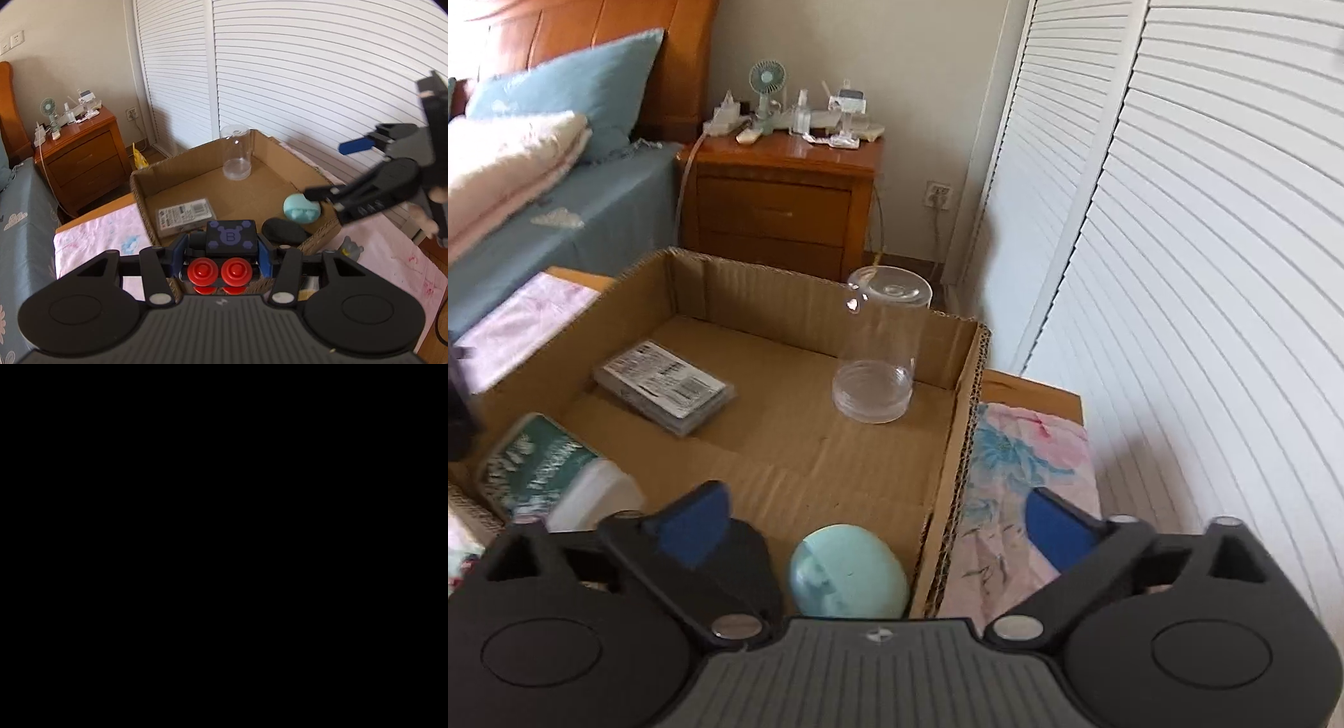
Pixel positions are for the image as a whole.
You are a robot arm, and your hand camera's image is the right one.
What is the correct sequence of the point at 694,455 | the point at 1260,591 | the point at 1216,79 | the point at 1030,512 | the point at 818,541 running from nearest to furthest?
the point at 1260,591 → the point at 1030,512 → the point at 818,541 → the point at 694,455 → the point at 1216,79

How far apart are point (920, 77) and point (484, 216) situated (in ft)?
3.868

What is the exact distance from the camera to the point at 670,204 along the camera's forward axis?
1.030 meters

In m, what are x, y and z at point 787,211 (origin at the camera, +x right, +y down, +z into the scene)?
(-0.253, -0.363, 1.070)

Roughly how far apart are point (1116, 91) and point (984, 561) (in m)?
0.601

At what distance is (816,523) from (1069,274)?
0.556 meters

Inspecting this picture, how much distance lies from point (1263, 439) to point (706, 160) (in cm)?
113.0

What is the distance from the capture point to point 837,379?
0.317 meters

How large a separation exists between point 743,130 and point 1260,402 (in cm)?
126.0

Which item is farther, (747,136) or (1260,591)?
(747,136)

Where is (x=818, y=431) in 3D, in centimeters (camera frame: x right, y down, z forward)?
(-5.0, 4.2, 29.8)

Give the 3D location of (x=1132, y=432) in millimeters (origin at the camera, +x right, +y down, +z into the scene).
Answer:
(244, 69, 445)

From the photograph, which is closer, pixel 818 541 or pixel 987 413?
pixel 818 541

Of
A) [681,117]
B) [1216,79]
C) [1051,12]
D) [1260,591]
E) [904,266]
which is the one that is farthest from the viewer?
[904,266]

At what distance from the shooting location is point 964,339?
32.3 cm

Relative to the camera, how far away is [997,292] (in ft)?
3.695

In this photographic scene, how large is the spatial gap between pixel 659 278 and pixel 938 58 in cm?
121.5

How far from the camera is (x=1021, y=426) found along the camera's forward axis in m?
0.347

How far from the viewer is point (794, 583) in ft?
0.648

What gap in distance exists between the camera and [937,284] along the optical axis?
1625 millimetres

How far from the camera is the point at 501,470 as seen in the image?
0.178 meters

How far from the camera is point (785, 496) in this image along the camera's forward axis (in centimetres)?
25.4
